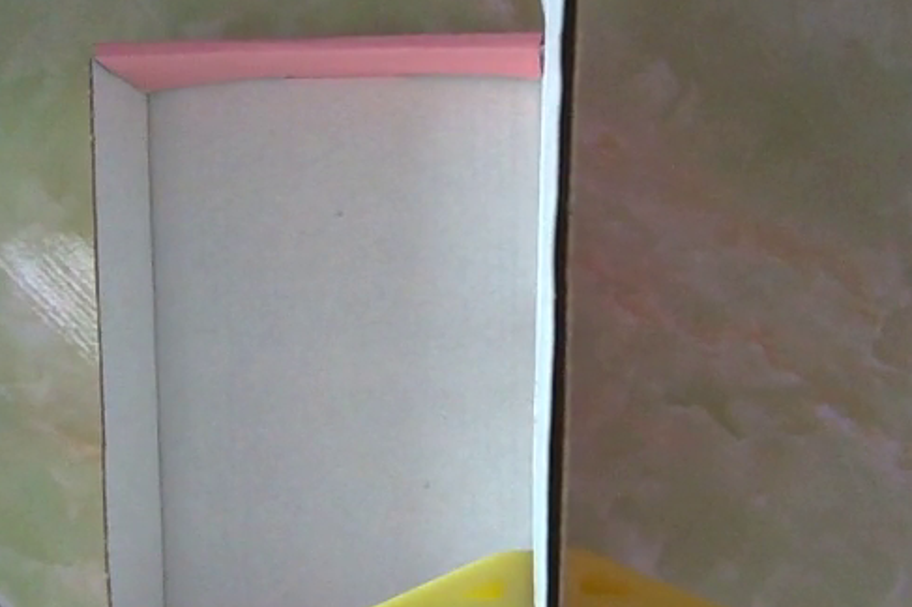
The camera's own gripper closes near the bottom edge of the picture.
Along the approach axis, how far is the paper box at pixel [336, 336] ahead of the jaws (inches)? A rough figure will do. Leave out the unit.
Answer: 6
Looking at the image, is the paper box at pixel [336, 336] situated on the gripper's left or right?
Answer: left
